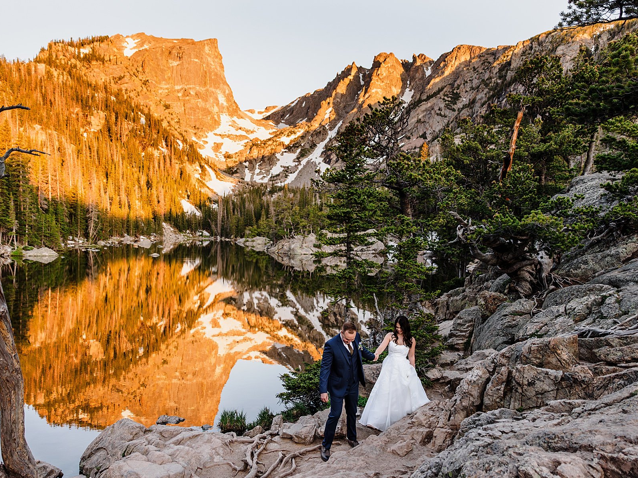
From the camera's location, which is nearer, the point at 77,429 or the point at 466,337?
the point at 77,429

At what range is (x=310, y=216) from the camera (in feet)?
247

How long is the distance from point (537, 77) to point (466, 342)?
44.7 feet

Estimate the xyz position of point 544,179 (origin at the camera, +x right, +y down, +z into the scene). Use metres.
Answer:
(12.47, -3.29, 19.87)

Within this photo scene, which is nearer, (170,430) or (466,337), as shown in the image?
(170,430)

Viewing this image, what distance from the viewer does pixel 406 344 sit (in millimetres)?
6246

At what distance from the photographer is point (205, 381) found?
13774mm

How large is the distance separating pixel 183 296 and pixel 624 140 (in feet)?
89.5

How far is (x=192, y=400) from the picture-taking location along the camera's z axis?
500 inches

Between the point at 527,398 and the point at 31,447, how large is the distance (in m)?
11.5

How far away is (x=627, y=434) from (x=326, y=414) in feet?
19.8

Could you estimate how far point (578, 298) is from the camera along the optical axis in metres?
8.58

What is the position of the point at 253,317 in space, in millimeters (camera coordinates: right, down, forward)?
(-4569, 5401, 24159)

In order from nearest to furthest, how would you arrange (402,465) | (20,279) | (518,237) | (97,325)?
(402,465), (518,237), (97,325), (20,279)

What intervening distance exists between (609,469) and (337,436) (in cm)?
468

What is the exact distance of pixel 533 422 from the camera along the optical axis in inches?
145

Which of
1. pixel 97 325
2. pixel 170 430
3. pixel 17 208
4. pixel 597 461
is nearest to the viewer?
pixel 597 461

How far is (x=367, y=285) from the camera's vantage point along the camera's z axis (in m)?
12.3

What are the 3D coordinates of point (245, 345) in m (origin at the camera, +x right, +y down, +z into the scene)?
(-3.92, 5.65, 18.47)

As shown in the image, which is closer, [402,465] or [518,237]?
[402,465]

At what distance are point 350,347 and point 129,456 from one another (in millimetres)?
4401

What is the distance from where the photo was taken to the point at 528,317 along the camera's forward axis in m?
9.98

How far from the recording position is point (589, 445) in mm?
2640
